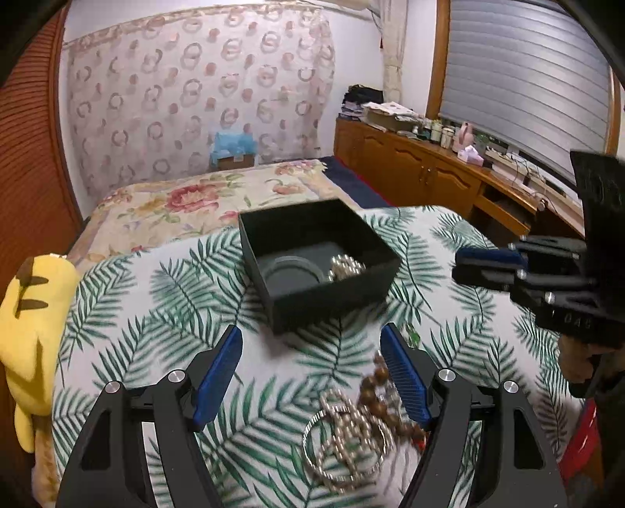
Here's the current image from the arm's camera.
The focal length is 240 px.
Query: Roughly how far is point 241,429 from point 327,385 in the actual scene?
Result: 0.08 m
Query: What's the camera depth reading for point 217,92?
Result: 1.43 m
Query: is the camera less than 0.73 m away from point 395,86
(yes/no)
Result: no
Query: I'd like to know which is nearer the camera: point 426,86 or point 241,429.
Result: point 241,429
Query: Distance from camera to point 124,143: does it exceed 1 m? (yes/no)
Result: yes
